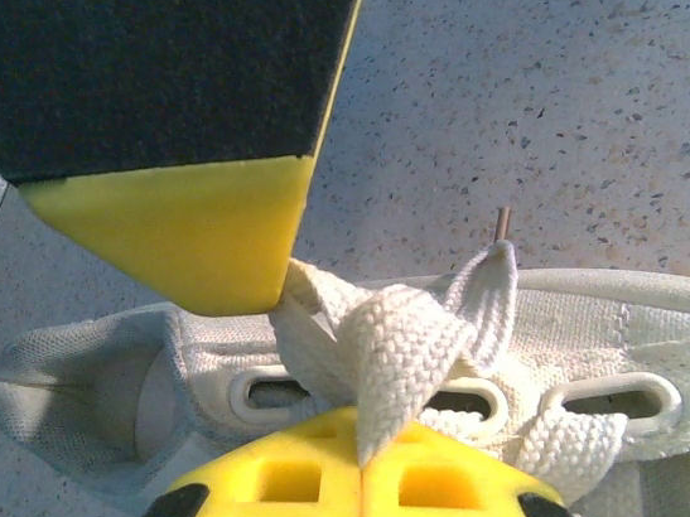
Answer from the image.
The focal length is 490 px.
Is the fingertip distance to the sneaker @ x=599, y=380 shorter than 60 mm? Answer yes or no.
Yes

